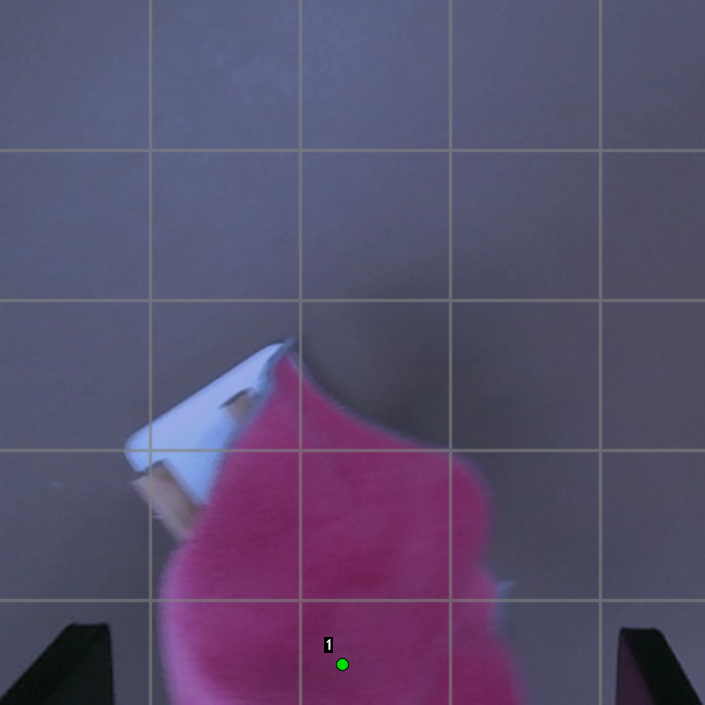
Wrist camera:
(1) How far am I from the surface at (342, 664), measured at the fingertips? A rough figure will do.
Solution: 21 cm
